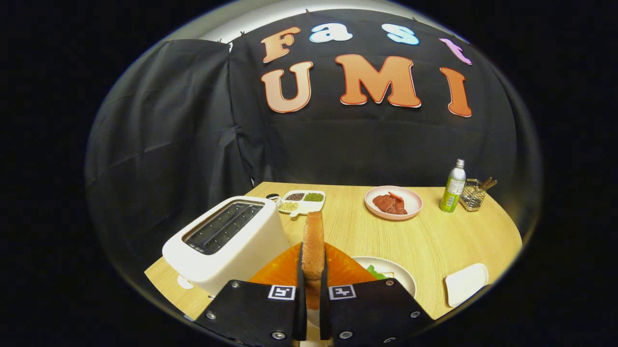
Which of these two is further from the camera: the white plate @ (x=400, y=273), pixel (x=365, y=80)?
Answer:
Pixel (x=365, y=80)
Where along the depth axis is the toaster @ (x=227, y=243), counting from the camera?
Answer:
15.8 cm
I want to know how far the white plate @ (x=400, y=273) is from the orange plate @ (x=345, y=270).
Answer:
23.2 cm
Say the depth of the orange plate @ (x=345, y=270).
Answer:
9.1 cm
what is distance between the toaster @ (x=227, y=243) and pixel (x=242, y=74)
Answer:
114.8 cm
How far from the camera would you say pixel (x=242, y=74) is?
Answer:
75.6 cm
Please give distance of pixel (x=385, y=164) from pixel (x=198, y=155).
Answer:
100.8 cm
